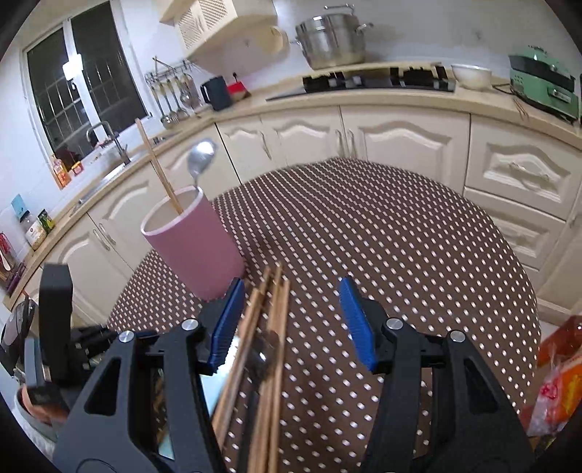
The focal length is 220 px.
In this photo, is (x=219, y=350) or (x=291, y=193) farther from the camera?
(x=291, y=193)

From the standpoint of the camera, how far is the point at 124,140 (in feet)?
3.993

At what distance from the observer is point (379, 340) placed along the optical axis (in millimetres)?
71

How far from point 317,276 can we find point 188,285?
153 millimetres

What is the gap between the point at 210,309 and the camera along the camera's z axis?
8.7 cm

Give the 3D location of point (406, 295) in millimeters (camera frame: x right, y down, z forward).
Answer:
(108, 67, 186)

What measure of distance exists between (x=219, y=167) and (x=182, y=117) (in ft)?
2.192

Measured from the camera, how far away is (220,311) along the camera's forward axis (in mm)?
86

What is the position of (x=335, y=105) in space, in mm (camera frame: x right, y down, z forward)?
(140, -386, 639)

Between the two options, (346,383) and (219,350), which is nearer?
(219,350)

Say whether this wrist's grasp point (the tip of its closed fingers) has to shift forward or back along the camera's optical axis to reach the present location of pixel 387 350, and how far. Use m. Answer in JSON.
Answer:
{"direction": "back", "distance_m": 0.064}

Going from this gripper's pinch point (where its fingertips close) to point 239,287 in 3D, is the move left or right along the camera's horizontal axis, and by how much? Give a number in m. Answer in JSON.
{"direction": "left", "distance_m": 0.027}

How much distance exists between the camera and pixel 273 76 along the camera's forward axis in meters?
1.339

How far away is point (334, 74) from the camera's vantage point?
69.4cm

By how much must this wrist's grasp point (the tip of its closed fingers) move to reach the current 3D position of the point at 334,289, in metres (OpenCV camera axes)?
(0.042, 0.028, 0.087)

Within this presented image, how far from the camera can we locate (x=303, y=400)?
0.139 m

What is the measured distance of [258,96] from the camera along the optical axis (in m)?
1.181

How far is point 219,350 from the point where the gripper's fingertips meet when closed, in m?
0.066

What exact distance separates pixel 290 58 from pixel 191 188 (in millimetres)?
1380

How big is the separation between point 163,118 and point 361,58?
1410 millimetres

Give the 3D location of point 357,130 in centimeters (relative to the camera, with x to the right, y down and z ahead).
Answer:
(21.0, -30.3, 65.1)

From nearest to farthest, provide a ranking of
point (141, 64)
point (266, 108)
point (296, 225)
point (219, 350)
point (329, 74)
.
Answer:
point (219, 350)
point (296, 225)
point (329, 74)
point (266, 108)
point (141, 64)

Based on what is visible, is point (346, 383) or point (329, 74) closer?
point (346, 383)

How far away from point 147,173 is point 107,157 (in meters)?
0.631

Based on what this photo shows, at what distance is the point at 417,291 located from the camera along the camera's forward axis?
18.5 centimetres

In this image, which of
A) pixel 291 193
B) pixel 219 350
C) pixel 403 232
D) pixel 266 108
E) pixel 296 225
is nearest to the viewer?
pixel 219 350

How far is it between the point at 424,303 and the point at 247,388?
0.179 meters
